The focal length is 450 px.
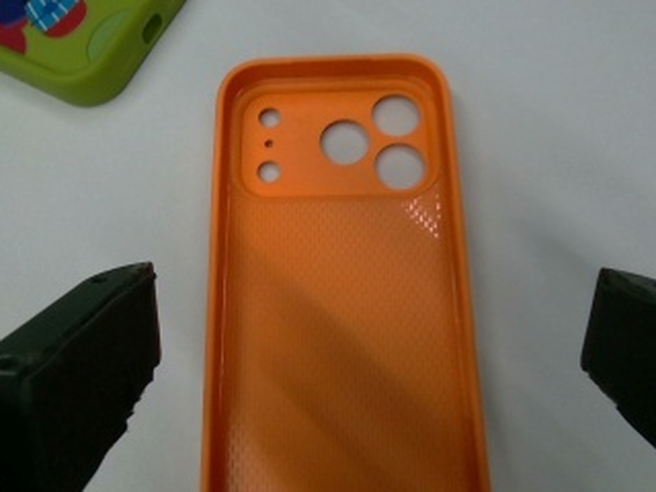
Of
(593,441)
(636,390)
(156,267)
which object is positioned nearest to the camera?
(636,390)

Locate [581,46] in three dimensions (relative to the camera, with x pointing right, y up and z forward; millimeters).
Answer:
(88, 70, 155)

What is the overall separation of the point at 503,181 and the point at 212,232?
0.09 m

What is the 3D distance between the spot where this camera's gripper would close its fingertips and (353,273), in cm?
2.3

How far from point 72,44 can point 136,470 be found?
0.14m

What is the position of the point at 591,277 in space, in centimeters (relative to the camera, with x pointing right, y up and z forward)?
(7.8, -0.9, 13.2)

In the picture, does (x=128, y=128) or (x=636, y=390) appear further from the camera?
(x=128, y=128)

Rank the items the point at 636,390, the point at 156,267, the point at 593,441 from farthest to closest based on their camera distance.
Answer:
the point at 156,267, the point at 593,441, the point at 636,390

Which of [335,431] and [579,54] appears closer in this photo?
[335,431]

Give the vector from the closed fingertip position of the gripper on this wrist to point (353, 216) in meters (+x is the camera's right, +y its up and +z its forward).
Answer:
(0.000, 0.016, 0.028)

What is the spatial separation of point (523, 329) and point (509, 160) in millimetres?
54

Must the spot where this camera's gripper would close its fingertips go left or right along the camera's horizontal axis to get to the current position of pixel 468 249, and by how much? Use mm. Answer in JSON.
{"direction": "right", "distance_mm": 35}

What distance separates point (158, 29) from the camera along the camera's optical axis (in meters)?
0.16

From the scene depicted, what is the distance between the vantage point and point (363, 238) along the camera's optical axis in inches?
5.45

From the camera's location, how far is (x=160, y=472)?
0.12m

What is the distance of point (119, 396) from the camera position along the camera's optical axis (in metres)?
0.07

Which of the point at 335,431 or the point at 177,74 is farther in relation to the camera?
the point at 177,74

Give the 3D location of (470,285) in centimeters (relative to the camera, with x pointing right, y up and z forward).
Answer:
(4.1, -1.2, 12.9)

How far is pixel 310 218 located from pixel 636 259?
0.10 metres

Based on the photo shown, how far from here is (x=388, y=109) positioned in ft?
0.50

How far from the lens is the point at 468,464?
11.9 cm

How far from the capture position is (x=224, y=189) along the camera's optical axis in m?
0.14

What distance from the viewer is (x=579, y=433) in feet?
0.40

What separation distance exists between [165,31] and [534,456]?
0.19 meters

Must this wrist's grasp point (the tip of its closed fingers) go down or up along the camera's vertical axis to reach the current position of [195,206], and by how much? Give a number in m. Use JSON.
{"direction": "up", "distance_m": 0.020}

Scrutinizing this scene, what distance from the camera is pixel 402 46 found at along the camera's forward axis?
15.9 centimetres

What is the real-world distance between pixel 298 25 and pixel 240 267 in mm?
93
